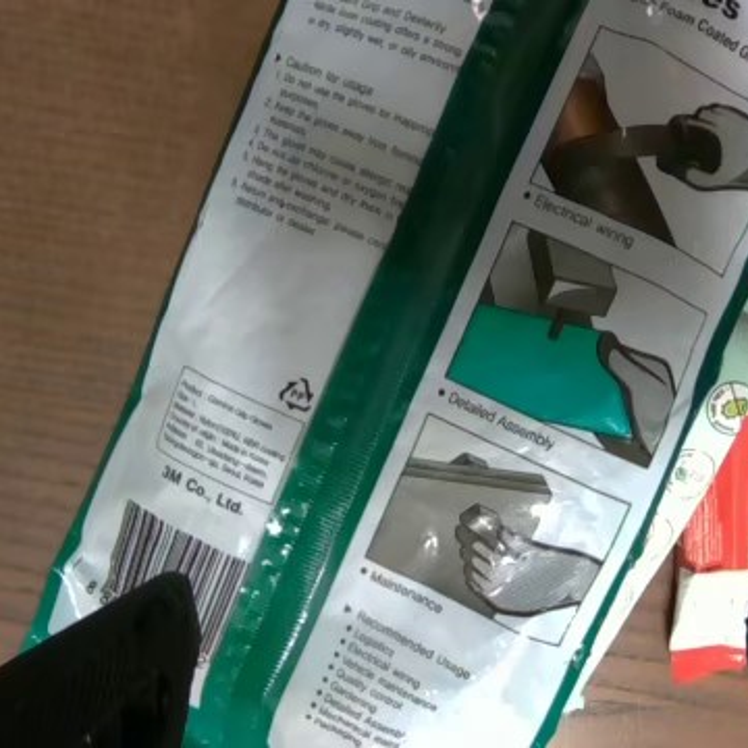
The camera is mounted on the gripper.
For someone facing the lens head-on, which arm, left or right, could reach the barcode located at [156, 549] without crossing their body? Right.
Taking the gripper as zero, is the barcode's sideways error toward the camera's left or right? Left.
